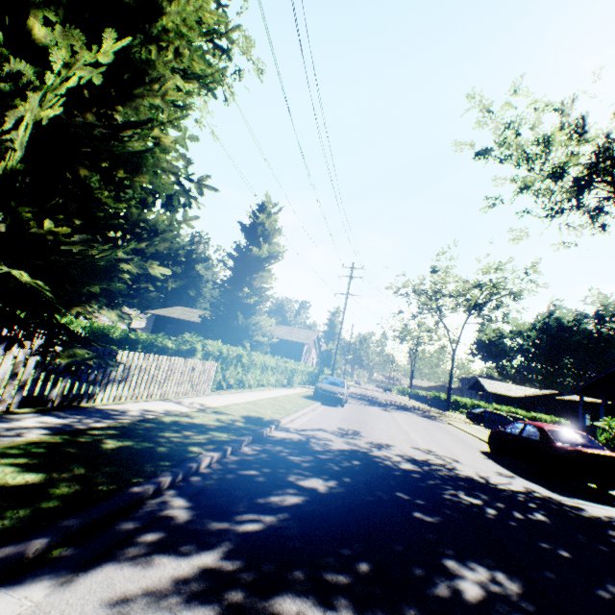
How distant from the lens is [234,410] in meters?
9.40

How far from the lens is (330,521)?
3896mm

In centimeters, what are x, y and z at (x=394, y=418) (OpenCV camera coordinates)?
(519, 662, 1834)

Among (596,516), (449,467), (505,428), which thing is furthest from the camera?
(505,428)

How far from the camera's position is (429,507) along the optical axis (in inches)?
199

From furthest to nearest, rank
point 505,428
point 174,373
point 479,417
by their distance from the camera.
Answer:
point 479,417 > point 505,428 > point 174,373

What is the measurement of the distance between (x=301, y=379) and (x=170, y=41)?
1096 inches

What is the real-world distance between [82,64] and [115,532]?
237 inches

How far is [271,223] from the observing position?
34.5 metres

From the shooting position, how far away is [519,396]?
2003 inches

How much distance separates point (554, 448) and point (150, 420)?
11.2 meters

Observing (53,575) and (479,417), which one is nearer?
(53,575)

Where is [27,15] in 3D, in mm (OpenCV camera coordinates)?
(-4210, -4383, 4621)

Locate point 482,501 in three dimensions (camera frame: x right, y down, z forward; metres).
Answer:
(3.42, 3.77, 5.99)

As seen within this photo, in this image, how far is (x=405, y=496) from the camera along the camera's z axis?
17.6 feet

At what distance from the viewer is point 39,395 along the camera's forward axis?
570 cm

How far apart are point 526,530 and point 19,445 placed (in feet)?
24.5

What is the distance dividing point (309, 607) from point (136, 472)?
263 centimetres

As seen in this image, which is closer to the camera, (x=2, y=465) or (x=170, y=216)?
(x=2, y=465)

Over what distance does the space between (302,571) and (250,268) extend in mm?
33266

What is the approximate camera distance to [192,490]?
3.96 meters

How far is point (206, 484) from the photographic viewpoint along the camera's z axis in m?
4.21

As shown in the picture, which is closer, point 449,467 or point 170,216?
point 170,216
